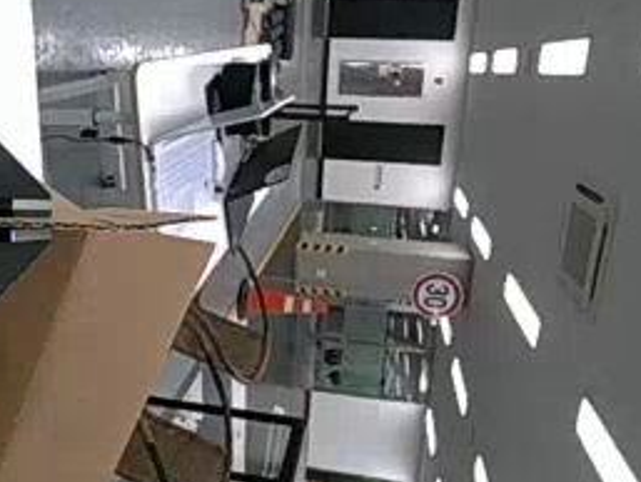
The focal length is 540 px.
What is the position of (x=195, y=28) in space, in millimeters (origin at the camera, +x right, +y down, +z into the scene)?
(-787, -1339, 3286)

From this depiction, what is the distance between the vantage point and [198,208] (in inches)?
52.84

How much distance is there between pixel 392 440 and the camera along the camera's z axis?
1125.4cm

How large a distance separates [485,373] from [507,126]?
2.908 meters

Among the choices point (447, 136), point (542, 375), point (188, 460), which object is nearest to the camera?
point (188, 460)

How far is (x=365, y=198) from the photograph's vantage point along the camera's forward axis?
412.33 inches

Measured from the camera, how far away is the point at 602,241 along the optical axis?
3.740 m

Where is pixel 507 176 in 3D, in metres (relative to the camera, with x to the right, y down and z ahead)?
(2.065, -0.732, 6.216)

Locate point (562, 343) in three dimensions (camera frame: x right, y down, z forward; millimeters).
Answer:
(1835, 779, 4350)

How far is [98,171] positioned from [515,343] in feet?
15.022

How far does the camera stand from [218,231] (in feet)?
5.078

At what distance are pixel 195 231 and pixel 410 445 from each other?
10.880 m

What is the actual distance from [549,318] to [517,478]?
162.6cm

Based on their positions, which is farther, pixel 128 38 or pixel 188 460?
pixel 128 38

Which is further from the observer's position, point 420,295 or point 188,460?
point 420,295

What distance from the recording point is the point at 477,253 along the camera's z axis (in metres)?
7.460

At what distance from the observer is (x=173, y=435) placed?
176.3 centimetres

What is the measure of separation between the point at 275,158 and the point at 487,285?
18.703 feet

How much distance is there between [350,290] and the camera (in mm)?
8351

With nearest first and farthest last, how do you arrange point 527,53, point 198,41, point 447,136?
1. point 198,41
2. point 527,53
3. point 447,136

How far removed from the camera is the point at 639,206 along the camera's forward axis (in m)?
3.316

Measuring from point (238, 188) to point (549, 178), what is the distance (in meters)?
3.985
